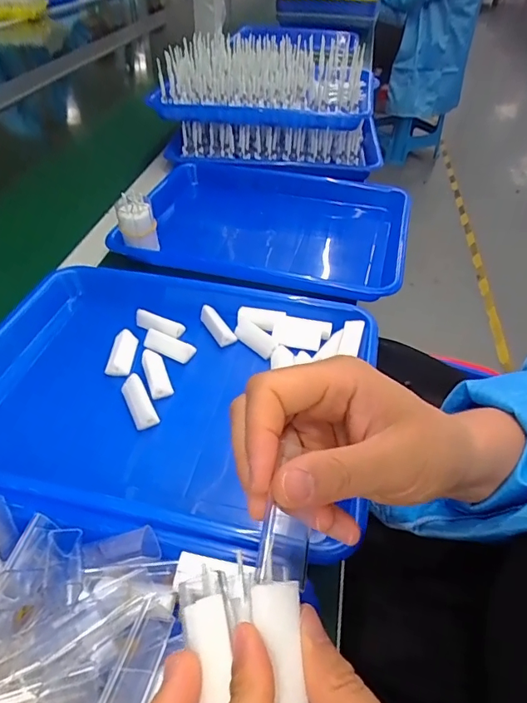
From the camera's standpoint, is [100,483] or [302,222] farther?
[302,222]

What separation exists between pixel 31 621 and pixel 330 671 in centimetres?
18.1

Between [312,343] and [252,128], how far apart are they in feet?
1.448

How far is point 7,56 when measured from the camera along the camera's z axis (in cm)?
218.7

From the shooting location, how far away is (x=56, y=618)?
0.828ft

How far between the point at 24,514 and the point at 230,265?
19.66 inches

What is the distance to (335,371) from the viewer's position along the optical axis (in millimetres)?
201

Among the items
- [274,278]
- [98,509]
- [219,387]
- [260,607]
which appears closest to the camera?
[260,607]

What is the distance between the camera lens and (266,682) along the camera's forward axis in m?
0.141

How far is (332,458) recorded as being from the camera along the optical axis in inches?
7.10

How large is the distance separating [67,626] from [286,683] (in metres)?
0.151

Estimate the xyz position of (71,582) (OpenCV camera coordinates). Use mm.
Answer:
(-109, 132, 264)

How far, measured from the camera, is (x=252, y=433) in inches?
7.45

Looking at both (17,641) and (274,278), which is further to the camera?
(274,278)

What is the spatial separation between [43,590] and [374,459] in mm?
206

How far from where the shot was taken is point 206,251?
717 millimetres

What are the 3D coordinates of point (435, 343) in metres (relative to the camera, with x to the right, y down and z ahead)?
(0.753, -0.034, 2.022)

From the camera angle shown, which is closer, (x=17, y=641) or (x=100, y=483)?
(x=17, y=641)

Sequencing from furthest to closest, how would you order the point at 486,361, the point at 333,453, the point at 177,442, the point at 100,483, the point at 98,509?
the point at 486,361, the point at 177,442, the point at 100,483, the point at 98,509, the point at 333,453

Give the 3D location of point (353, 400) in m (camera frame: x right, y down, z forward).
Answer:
(0.039, 0.022, 0.201)

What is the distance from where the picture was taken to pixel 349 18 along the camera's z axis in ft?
5.491

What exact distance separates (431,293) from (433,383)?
1.189 metres

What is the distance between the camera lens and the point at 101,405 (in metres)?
0.394
